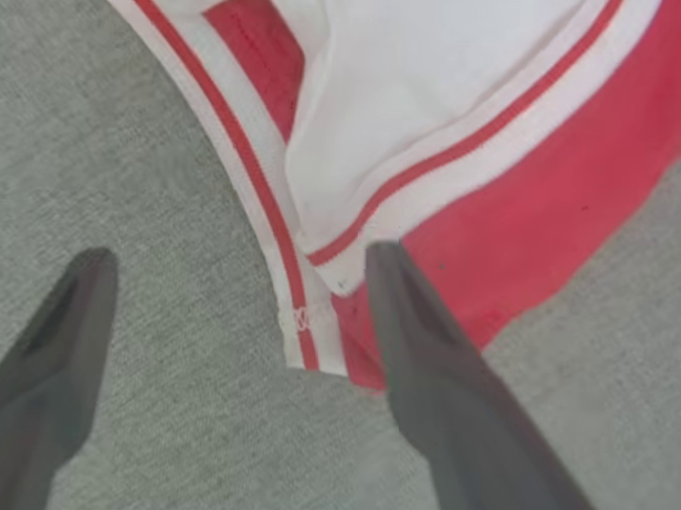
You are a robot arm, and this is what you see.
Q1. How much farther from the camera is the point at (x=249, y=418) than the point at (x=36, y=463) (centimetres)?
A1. 10

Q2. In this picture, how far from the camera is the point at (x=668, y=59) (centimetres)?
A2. 17

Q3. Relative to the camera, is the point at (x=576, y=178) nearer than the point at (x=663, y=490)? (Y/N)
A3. Y.

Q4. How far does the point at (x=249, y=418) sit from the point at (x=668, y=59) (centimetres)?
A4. 15

